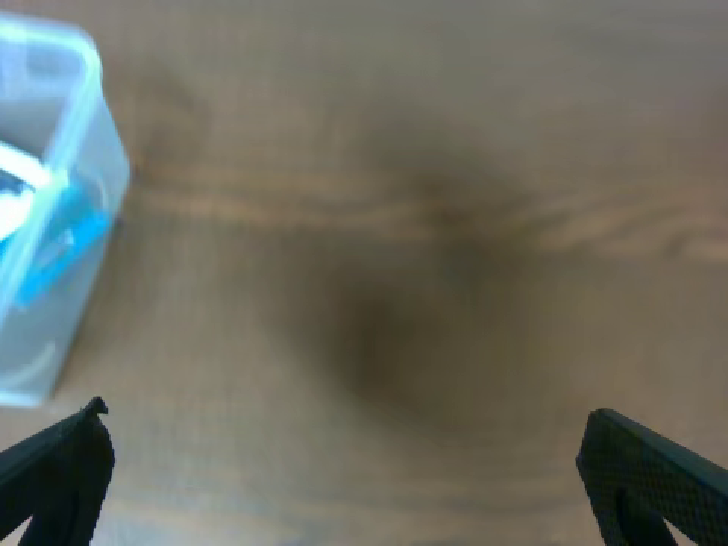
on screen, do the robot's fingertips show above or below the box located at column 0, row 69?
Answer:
Below.
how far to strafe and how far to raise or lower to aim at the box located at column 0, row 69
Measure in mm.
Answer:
Left: 192 millimetres; up: 61 millimetres.
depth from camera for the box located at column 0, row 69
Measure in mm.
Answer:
272 millimetres.
